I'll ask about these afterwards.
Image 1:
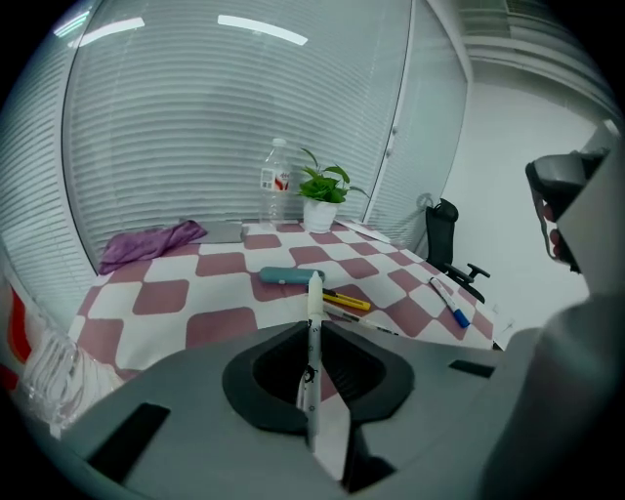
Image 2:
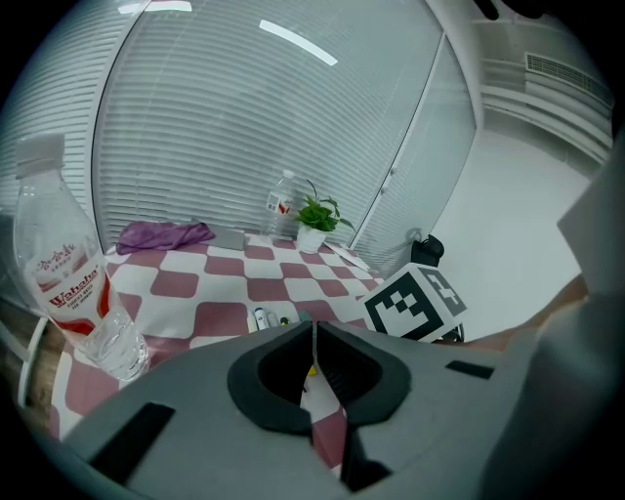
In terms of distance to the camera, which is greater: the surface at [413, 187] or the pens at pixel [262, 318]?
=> surface at [413, 187]
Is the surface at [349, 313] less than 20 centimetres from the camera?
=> Nope
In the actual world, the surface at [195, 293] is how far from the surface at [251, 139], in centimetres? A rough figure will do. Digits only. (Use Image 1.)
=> 39
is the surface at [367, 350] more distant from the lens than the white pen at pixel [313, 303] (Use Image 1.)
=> Nope
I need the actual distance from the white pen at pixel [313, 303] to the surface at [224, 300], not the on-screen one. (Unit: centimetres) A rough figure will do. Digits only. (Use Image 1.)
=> 14
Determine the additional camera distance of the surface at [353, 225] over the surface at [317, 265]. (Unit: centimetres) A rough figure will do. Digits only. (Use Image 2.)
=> 28
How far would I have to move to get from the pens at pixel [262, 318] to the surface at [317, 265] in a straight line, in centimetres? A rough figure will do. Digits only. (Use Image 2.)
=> 28
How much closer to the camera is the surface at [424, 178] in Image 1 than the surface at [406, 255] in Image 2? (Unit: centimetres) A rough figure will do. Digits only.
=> 48
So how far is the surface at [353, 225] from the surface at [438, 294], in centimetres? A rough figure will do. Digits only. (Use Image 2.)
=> 68
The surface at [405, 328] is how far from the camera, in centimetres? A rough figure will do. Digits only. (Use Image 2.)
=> 10
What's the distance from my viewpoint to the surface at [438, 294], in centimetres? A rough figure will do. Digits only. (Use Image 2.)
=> 9
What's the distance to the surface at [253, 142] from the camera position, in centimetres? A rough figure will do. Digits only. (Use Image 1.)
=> 33
